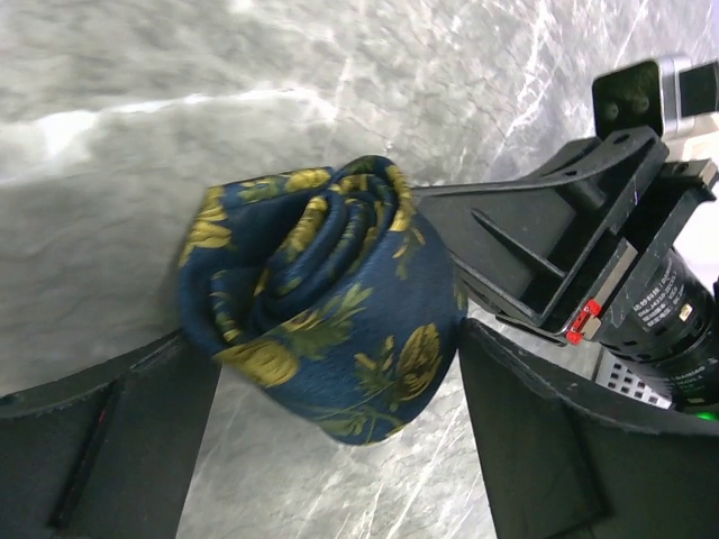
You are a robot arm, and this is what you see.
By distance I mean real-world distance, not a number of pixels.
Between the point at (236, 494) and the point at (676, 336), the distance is 21.0 cm.
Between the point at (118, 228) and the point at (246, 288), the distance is 4.0 cm.
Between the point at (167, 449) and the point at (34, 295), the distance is 5.4 cm.
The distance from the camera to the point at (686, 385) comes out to 22.3 cm.
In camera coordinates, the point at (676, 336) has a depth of 20.6 cm.
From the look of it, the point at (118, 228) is 12.5 cm from the camera.
